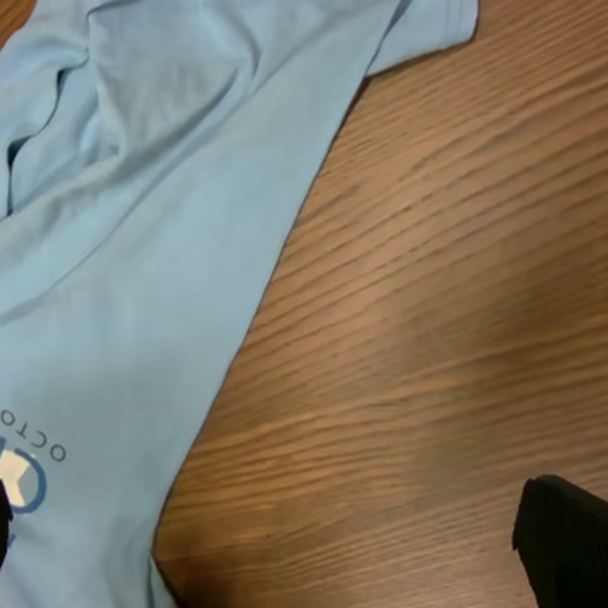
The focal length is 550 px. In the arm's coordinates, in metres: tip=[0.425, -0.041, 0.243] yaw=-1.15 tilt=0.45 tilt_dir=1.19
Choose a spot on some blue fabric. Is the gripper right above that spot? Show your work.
Blue fabric: at (21, 362)
Spot straight below the gripper: (398, 315)
Offset right in the image ≈ -0.293 m
Offset up in the image ≈ -0.052 m
Image right, in the arm's axes = (cos(yaw), sin(yaw)) = (cos(-1.15), sin(-1.15)) = (0.408, -0.913)
Image up, in the arm's axes = (-sin(yaw), cos(yaw)) = (0.913, 0.408)
Move = offset right × image right + offset up × image up = -0.293 × (0.408, -0.913) + (-0.052) × (0.913, 0.408) = (-0.167, 0.246) m
Goal = tip + move = (0.425, -0.041) + (-0.167, 0.246) = (0.258, 0.205) m
Distance to move = √((-0.167)² + 0.246²) = 0.297 m
Lined up (within 0.02 m)? 0.297 ≥ 0.02, so no
